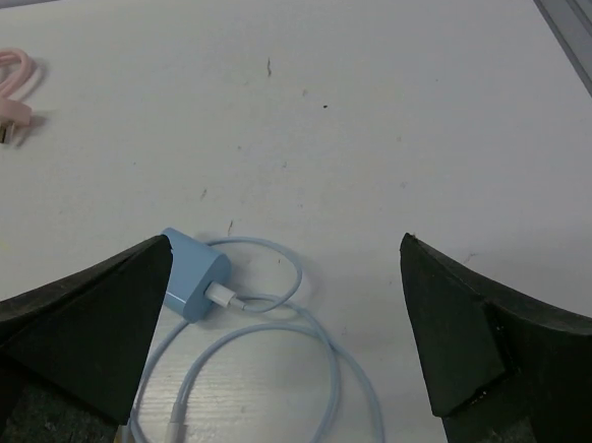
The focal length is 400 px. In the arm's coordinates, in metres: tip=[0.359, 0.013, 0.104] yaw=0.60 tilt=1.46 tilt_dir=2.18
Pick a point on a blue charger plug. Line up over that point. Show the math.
Blue charger plug: at (199, 265)
Going straight down, the gripper lands at: (312, 321)
Gap right in the image: about -0.060 m
Gap up in the image: about 0.025 m
Image right, in the arm's axes = (cos(yaw), sin(yaw)) = (cos(0.60), sin(0.60)) = (0.825, 0.565)
Image up, in the arm's axes = (-sin(yaw), cos(yaw)) = (-0.565, 0.825)
Move = gap right * image right + gap up * image up = -0.060 * (0.825, 0.565) + 0.025 * (-0.565, 0.825) = (-0.064, -0.013) m
Goal = tip + move = (0.359, 0.013) + (-0.064, -0.013) = (0.295, 0.000) m
Length of the move = sqrt((-0.064)^2 + (-0.013)^2) = 0.065 m
Lined up before moving (within 0.02 m)? 0.065 >= 0.02, so no
